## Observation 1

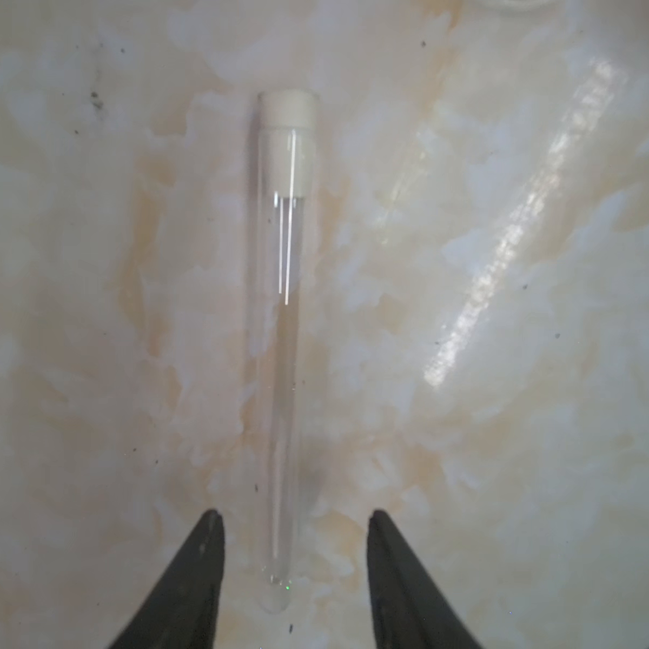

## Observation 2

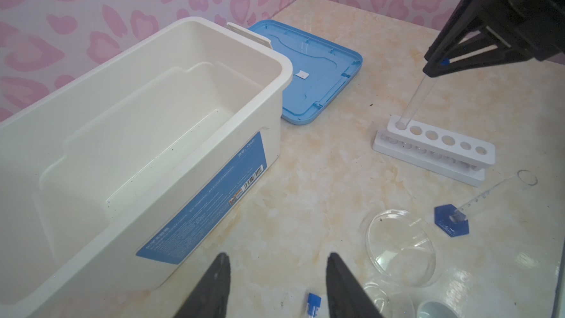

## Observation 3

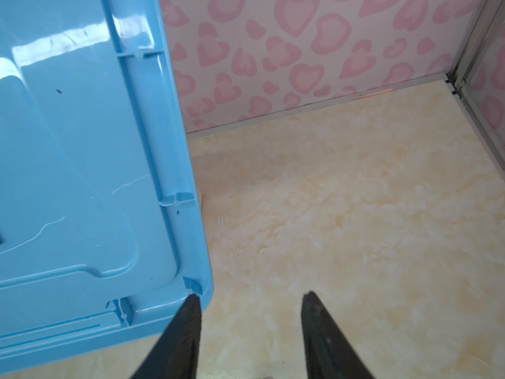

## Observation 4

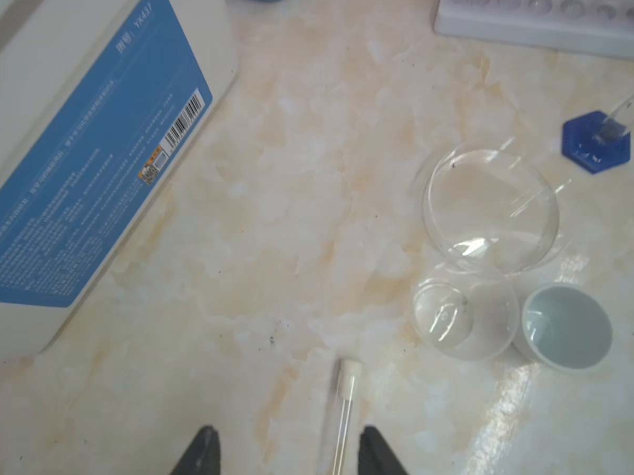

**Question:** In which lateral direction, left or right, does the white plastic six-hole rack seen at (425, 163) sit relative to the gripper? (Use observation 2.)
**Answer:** Right

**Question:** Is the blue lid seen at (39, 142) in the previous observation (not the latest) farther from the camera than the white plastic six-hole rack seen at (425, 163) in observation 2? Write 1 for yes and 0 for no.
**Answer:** 0

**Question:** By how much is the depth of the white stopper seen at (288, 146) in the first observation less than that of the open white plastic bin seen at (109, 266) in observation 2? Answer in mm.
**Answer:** 97mm

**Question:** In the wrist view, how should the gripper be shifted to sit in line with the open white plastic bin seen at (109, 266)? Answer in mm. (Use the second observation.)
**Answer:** 147mm left, 92mm down

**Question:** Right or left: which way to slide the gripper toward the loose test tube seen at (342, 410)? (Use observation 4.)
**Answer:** Right

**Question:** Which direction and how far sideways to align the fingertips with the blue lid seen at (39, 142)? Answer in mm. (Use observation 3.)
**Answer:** 103mm left

